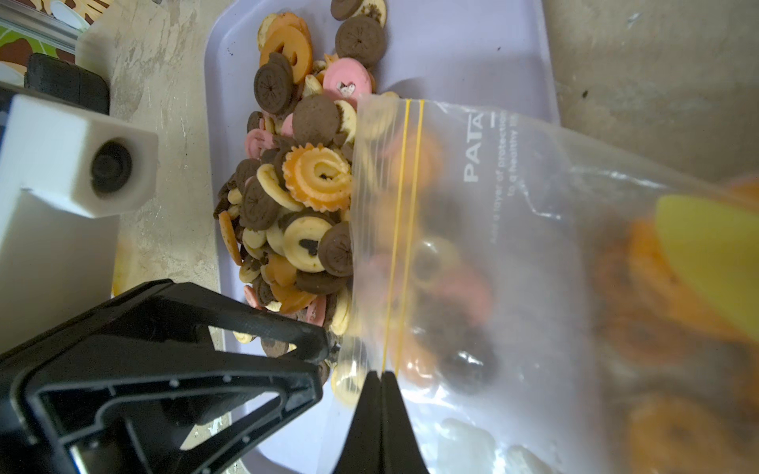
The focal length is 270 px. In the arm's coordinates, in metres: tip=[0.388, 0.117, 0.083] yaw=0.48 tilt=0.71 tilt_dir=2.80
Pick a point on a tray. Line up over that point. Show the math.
Tray: at (467, 53)
Where the gripper would land: (434, 338)
Error right in the picture ≈ 0.019 m
Error up in the picture ≈ 0.145 m
Picture right, in the arm's axes = (cos(yaw), sin(yaw)) = (cos(0.48), sin(0.48)) = (0.887, 0.462)
Picture up, in the arm's axes = (-sin(yaw), cos(yaw)) = (-0.462, 0.887)
Move = error right × picture right + error up × picture up = 0.019 × (0.887, 0.462) + 0.145 × (-0.462, 0.887) = (-0.050, 0.137) m
New position = tip + move = (0.388, 0.117) + (-0.050, 0.137) = (0.338, 0.254) m
Length of the move = √((-0.050)² + 0.137²) = 0.146 m
Lined up to begin with (within 0.02 m)? 0.146 ≥ 0.02, so no
